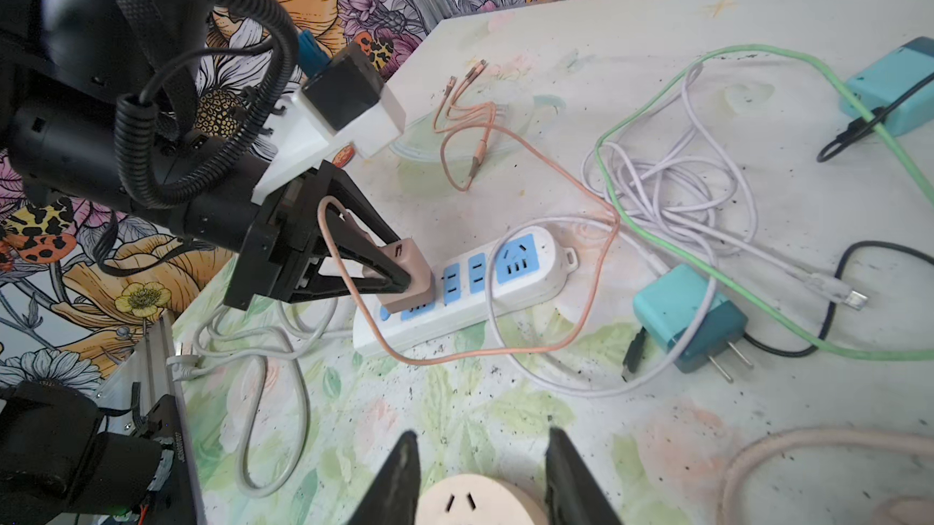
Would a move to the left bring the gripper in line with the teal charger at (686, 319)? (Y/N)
N
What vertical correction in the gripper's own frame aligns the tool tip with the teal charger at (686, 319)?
Down 0.038 m
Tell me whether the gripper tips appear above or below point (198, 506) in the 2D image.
Above
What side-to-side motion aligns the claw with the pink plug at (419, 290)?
Left 0.043 m
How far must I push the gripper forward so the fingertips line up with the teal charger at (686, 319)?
Around 0.097 m
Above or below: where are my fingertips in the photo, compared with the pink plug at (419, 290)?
Below
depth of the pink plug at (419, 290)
Around 0.273 m
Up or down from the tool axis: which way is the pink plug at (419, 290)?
Down
